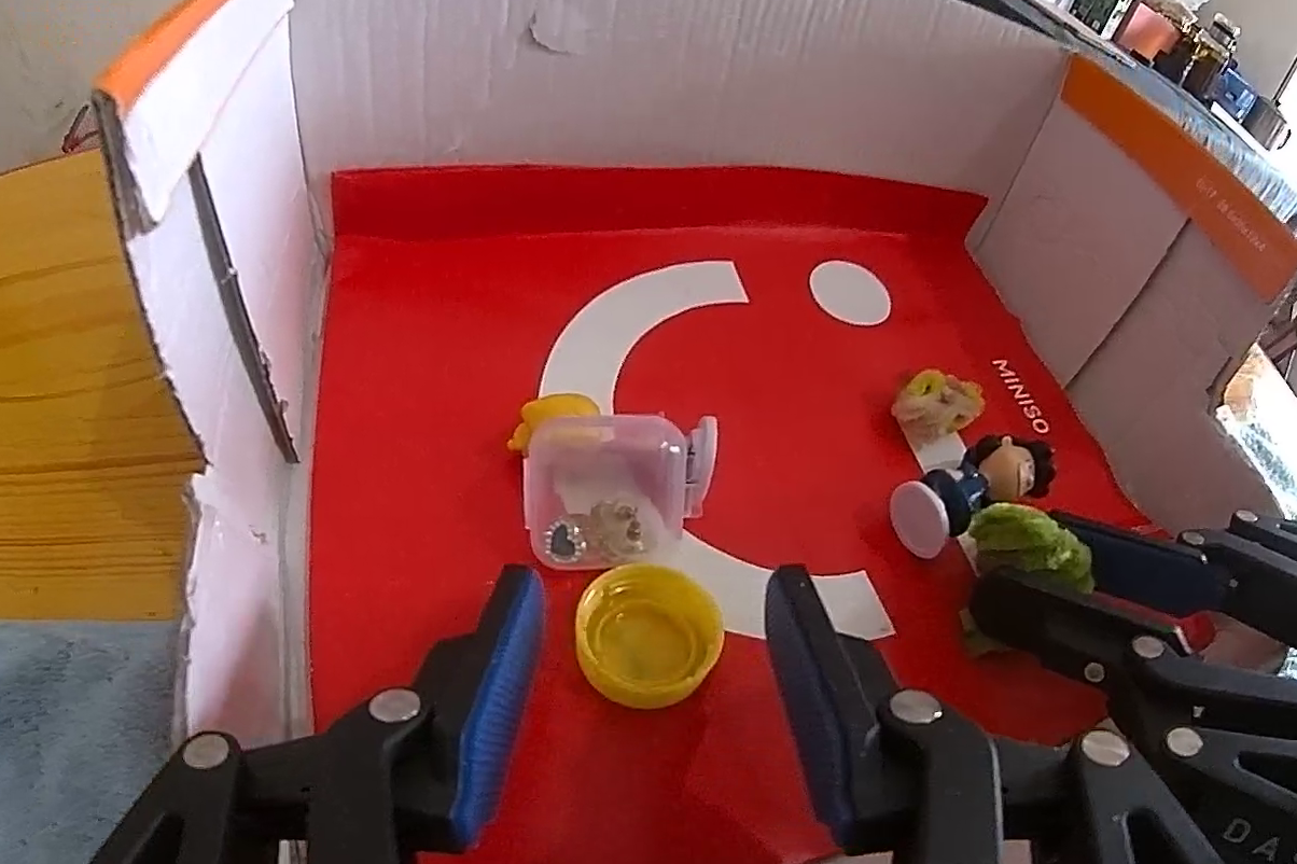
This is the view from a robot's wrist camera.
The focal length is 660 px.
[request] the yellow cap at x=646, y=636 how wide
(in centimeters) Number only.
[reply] 3.1
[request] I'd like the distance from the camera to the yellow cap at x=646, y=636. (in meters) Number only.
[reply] 0.138
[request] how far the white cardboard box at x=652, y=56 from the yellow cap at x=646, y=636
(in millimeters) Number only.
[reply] 167
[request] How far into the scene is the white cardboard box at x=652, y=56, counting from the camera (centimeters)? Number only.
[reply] 18.6
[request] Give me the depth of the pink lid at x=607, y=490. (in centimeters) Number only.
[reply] 14.3
